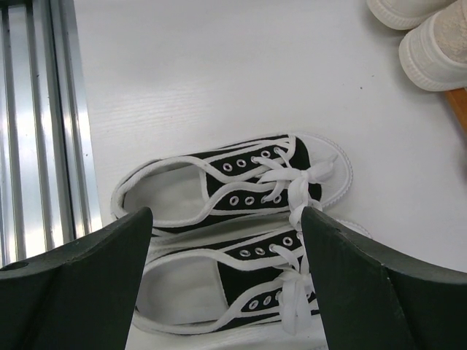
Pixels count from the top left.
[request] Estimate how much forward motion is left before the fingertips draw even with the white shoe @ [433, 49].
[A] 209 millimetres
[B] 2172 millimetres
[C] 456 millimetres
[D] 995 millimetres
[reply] A
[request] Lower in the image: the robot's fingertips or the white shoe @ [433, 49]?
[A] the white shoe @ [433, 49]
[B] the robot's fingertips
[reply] B
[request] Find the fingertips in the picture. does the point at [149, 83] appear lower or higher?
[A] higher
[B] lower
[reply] A
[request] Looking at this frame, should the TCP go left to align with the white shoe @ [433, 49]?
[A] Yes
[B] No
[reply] B
